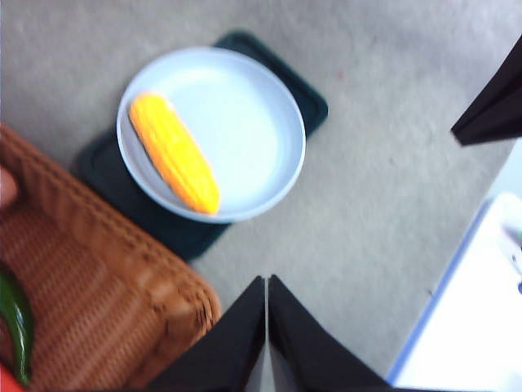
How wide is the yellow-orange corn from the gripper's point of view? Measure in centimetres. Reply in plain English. The span of the yellow-orange corn from edge to edge is 4.8 cm.
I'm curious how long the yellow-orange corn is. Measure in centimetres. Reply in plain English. The span of the yellow-orange corn along its longest direction is 15.0 cm.
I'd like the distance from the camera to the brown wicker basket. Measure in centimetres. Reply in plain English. Relative to the camera, the brown wicker basket sits at a depth of 35.1 cm.
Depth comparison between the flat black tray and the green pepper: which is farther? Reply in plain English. Of the flat black tray and the green pepper, the one with the larger depth is the flat black tray.
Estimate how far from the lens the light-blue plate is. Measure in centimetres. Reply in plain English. In this image, the depth of the light-blue plate is roughly 45.6 cm.
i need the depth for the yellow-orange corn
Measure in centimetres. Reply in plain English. The photo places the yellow-orange corn at a depth of 37.8 cm.
